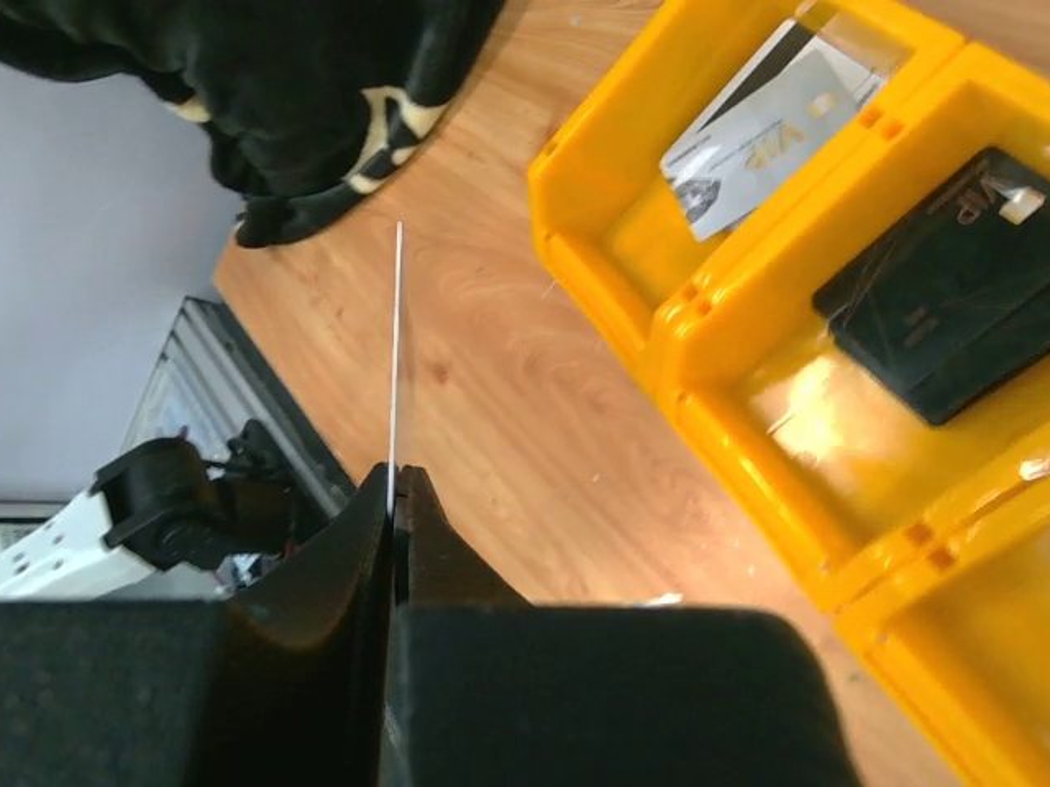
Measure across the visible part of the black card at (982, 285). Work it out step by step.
Physical span ≈ 7.4 cm
Opposite edges: (916, 207), (1043, 357)
Apparent span = √((1043 - 916)² + (357 - 207)²) = 197 px
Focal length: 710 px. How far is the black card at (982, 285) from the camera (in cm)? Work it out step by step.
Depth = focal length × physical span / apparent span = 710 × 7.4 / 197 = 26.7 cm
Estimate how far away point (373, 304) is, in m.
0.558
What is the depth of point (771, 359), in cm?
33.8
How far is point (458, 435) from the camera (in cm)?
47.8
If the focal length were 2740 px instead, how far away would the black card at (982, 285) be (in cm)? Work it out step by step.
Depth = focal length × physical span / apparent span = 2740 × 7.4 / 197 = 102.9 cm
